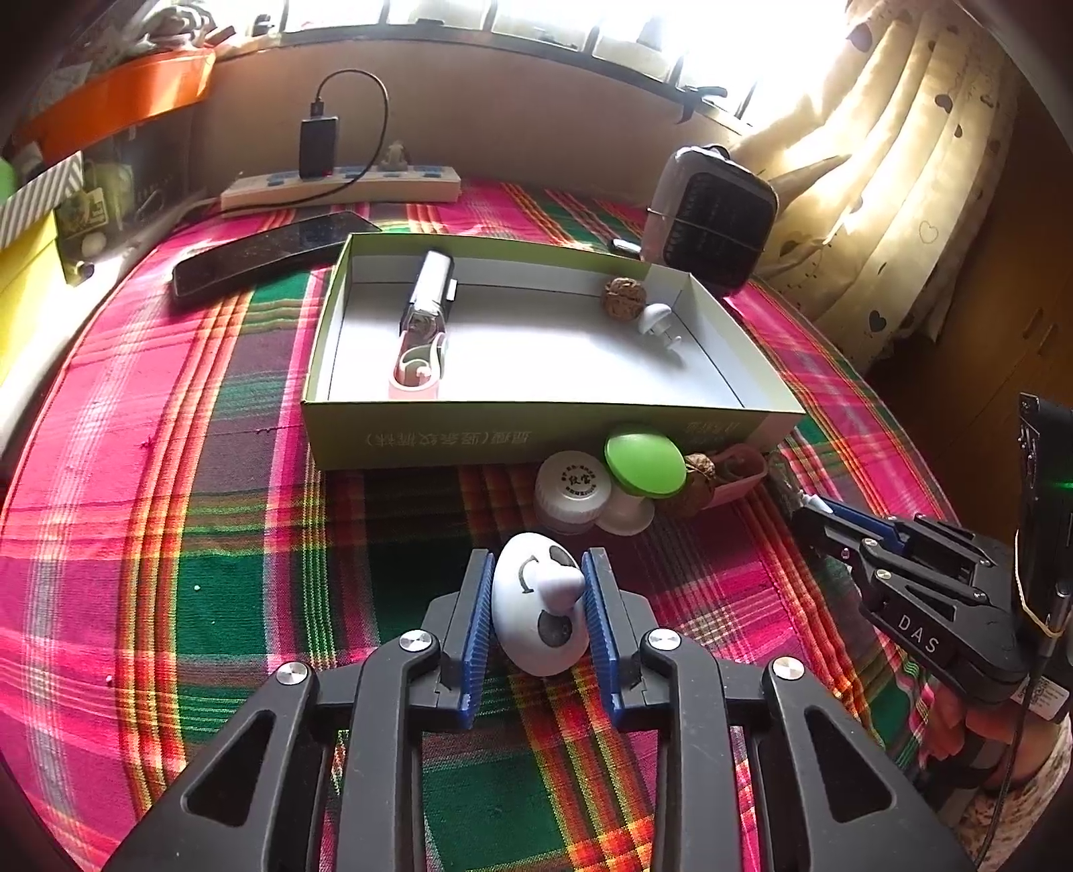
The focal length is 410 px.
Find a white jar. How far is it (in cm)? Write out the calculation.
Location: (574, 490)
Opposite edges: (550, 526), (589, 455)
Size in pixels = sqrt((589 - 550)^2 + (526 - 455)^2) = 81 px
True size ≈ 2.9 cm
Distance = focal length * true size / size in pixels = 410 * 2.9 / 81 = 14.7 cm
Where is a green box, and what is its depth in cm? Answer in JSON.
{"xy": [537, 440], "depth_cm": 15.4}
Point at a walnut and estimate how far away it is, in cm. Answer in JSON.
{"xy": [624, 299], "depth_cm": 24.4}
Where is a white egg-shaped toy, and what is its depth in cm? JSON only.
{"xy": [537, 621], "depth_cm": 10.3}
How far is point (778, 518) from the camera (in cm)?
18.8
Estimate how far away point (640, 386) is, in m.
0.22
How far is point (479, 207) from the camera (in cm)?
36.8
